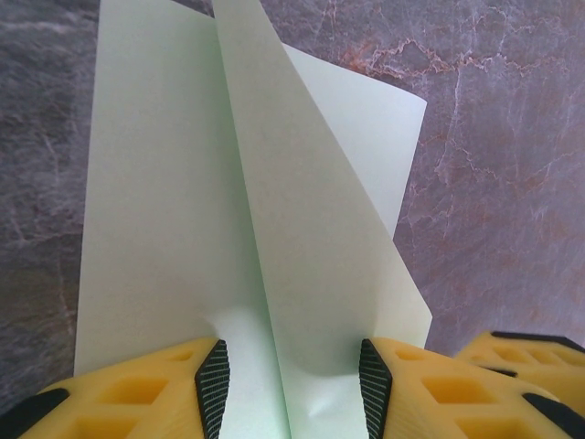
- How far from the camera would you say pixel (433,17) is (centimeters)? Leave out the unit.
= 12.0
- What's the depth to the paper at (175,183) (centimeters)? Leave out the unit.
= 7.6
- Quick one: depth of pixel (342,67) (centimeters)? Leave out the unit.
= 9.9
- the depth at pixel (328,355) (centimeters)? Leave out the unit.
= 10.8
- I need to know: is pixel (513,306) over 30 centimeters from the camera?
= No
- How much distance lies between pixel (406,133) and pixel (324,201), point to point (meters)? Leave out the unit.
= 0.051
